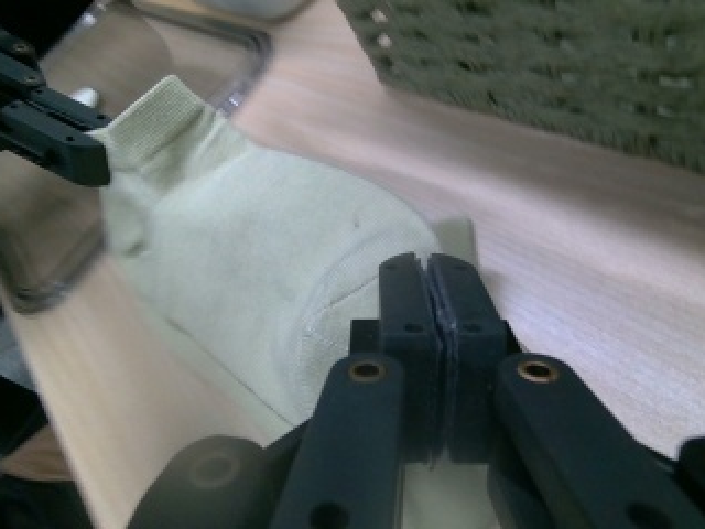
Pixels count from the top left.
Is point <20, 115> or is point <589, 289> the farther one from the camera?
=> The more distant is point <20, 115>.
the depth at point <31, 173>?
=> The depth is 346 mm.
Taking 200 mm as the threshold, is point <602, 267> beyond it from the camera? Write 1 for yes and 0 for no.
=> 0
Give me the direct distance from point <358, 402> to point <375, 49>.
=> Best guess: 166 mm.
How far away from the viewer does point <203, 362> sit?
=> Looks like 181 mm.
